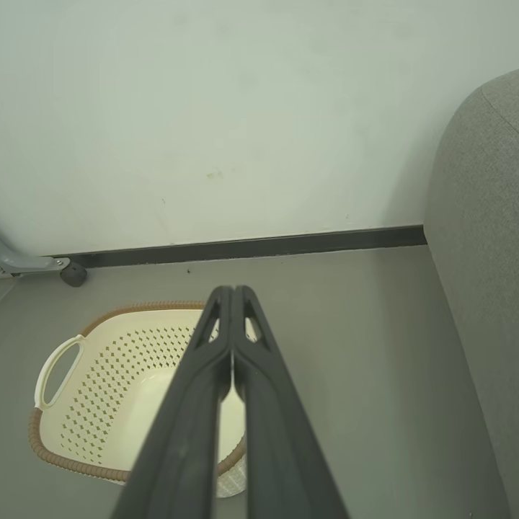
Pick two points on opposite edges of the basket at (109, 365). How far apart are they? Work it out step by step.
True span ~ 23.4 cm
Opposite edges: (64, 468), (137, 306)
Span in pixels = sqrt((137 - 64)**2 + (468 - 306)**2) = 178 px
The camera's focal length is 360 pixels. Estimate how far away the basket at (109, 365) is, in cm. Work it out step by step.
Depth = focal length * true span / span in pixels = 360 * 23.4 / 178 = 47.3 cm
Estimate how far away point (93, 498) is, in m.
0.508
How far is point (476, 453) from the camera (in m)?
0.420
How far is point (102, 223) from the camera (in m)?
0.808
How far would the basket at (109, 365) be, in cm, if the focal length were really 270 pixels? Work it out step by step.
Depth = focal length * true span / span in pixels = 270 * 23.4 / 178 = 35.5 cm
